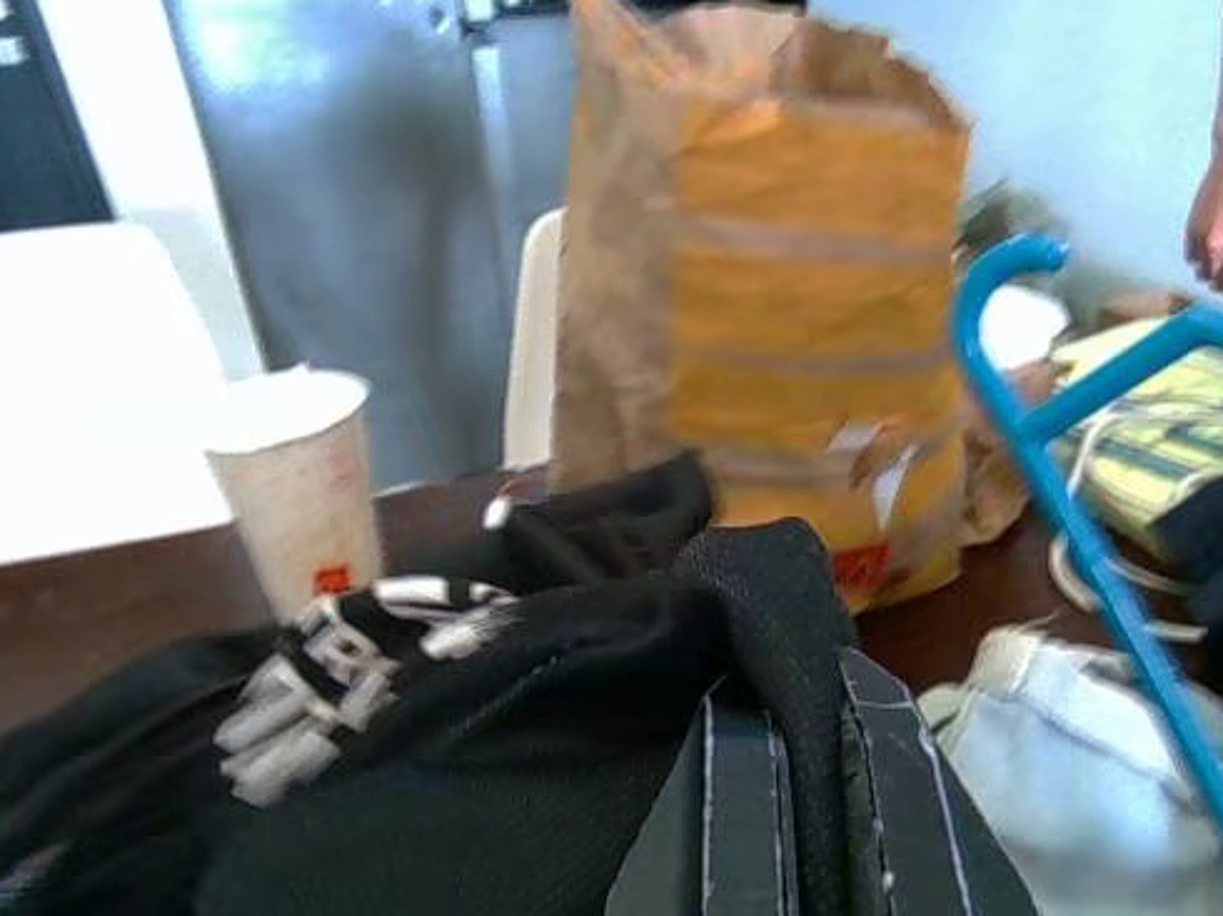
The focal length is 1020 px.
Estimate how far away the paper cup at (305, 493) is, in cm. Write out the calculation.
Physical span ~ 6.5 cm
Edges: (229, 499), (371, 489)
Span in pixels = sqrt((371 - 229)**2 + (499 - 489)**2) = 142 px
Depth = focal length * physical span / span in pixels = 1020 * 6.5 / 142 = 46.7 cm
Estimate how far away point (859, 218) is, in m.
0.35
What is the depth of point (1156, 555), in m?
0.56
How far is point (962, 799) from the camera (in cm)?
7.8
